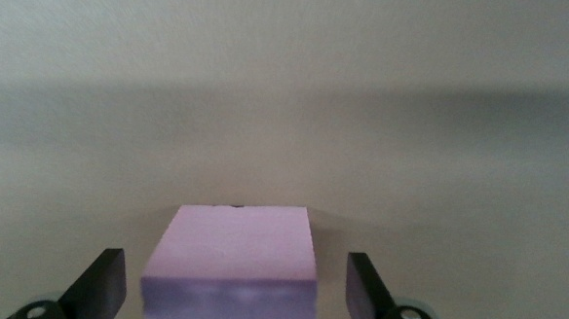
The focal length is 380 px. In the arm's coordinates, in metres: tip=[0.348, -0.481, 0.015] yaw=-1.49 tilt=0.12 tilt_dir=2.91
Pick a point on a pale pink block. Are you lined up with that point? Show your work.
Pale pink block: pixel (231, 266)
Going straight down, the gripper lands at: (236, 271)
Error right in the image ≈ 0.002 m
Error up in the image ≈ 0.022 m
Image right, in the arm's axes = (cos(yaw), sin(yaw)) = (cos(-1.49), sin(-1.49)) = (0.081, -0.997)
Image up, in the arm's axes = (-sin(yaw), cos(yaw)) = (0.997, 0.081)
Move = error right × image right + error up × image up = 0.002 × (0.081, -0.997) + 0.022 × (0.997, 0.081) = (0.022, 0.000) m
Target = tip + move = (0.348, -0.481) + (0.022, 0.000) = (0.370, -0.481) m
Distance to move = √(0.022² + 0.000²) = 0.022 m
Lined up (within 0.02 m)? 0.022 ≥ 0.02, so no
